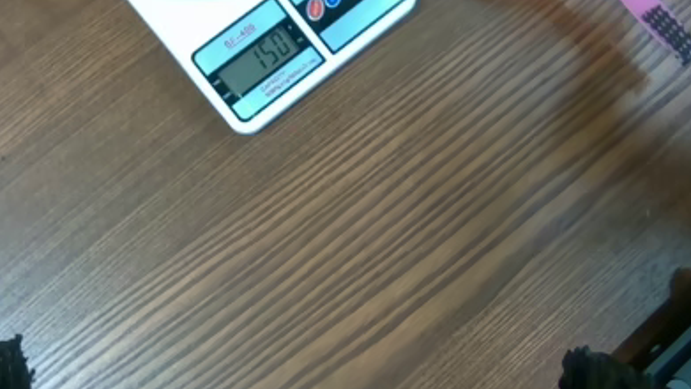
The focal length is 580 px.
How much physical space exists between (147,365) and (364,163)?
184 mm

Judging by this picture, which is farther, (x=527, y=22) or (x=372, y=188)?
(x=527, y=22)

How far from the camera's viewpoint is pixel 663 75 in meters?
0.403

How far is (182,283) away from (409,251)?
14.3 cm

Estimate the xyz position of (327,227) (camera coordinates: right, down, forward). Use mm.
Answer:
(-12, 20, 367)

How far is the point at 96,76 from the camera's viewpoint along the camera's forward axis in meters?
0.365

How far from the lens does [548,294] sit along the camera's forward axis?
0.376 metres

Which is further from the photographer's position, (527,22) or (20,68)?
(527,22)

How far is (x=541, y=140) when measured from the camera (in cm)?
38.8

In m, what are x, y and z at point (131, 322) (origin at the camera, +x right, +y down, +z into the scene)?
(-0.132, 0.079, 0.347)

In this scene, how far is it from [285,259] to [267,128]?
85mm

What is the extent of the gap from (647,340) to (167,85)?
35.0 centimetres

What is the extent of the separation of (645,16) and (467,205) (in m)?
0.162

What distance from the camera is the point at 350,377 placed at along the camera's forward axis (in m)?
0.356

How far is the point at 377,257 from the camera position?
0.367 meters

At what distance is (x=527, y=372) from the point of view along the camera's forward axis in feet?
1.207

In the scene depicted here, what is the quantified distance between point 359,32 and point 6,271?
268 millimetres

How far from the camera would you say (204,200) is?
1.186 feet

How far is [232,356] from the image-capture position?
13.82 inches

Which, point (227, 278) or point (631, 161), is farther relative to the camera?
point (631, 161)

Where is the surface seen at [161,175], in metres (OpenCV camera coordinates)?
(-0.118, -0.012, 0.361)
